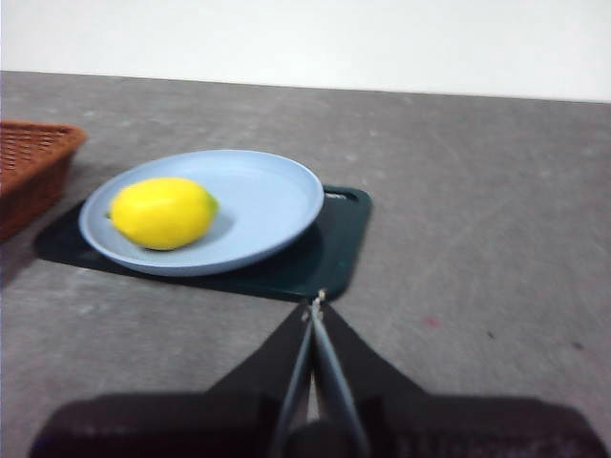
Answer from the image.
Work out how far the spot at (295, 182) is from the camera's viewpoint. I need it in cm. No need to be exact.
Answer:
Around 41 cm
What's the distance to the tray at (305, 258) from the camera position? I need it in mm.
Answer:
Around 344 mm
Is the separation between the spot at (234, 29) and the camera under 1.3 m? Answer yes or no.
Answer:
Yes
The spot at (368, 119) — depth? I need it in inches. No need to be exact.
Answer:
Around 24 in
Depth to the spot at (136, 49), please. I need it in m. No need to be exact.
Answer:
Around 0.80 m
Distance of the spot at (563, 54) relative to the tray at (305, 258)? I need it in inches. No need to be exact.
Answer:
Around 22 in
